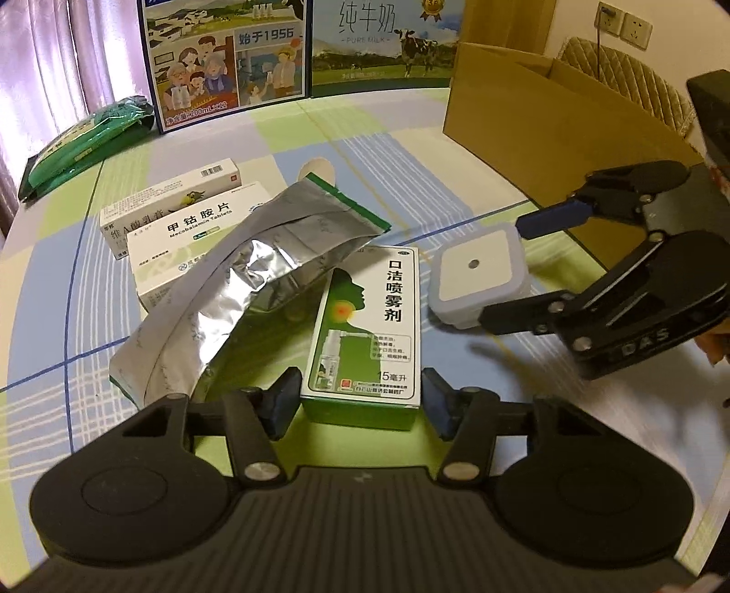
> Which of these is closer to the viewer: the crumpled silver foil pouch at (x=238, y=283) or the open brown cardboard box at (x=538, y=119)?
The crumpled silver foil pouch.
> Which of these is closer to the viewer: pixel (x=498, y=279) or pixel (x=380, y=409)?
Pixel (x=380, y=409).
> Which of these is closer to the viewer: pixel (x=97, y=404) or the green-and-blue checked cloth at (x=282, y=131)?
Pixel (x=97, y=404).
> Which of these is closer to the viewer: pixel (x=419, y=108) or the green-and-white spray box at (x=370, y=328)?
The green-and-white spray box at (x=370, y=328).
